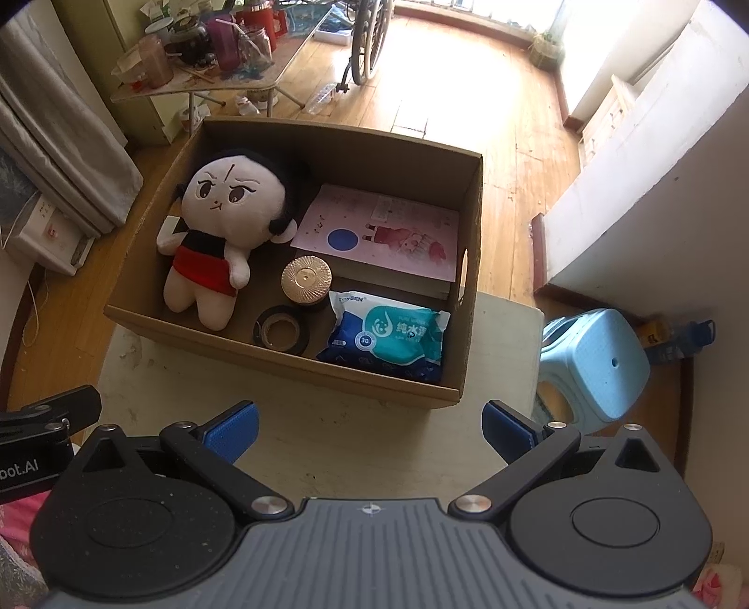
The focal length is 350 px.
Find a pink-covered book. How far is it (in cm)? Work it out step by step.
Pixel: (393, 233)
Edge pixels: (305, 214), (456, 251)
Span in pixels = sqrt((456 - 305)**2 + (251 - 214)**2) = 155 px
Actual span ~ 18.7 cm
Distance from the camera = focal length * actual span / span in pixels = 350 * 18.7 / 155 = 42.2 cm
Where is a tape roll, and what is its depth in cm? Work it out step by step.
Pixel: (292, 343)
Edge pixels: (255, 322), (309, 335)
Span in pixels = sqrt((309 - 255)**2 + (335 - 322)**2) = 56 px
Actual span ~ 6.2 cm
Distance from the camera = focal length * actual span / span in pixels = 350 * 6.2 / 56 = 38.8 cm
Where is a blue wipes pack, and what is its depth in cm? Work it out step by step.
Pixel: (380, 335)
Edge pixels: (335, 326), (441, 347)
Span in pixels = sqrt((441 - 335)**2 + (347 - 326)**2) = 108 px
Actual span ~ 11.1 cm
Distance from the camera = focal length * actual span / span in pixels = 350 * 11.1 / 108 = 36.0 cm
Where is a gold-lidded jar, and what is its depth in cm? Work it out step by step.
Pixel: (305, 278)
Edge pixels: (295, 302), (318, 257)
Span in pixels = sqrt((318 - 295)**2 + (302 - 257)**2) = 51 px
Actual span ~ 5.6 cm
Distance from the camera = focal length * actual span / span in pixels = 350 * 5.6 / 51 = 38.4 cm
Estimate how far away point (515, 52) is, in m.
1.47
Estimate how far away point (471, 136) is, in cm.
120.9
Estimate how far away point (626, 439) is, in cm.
7.5
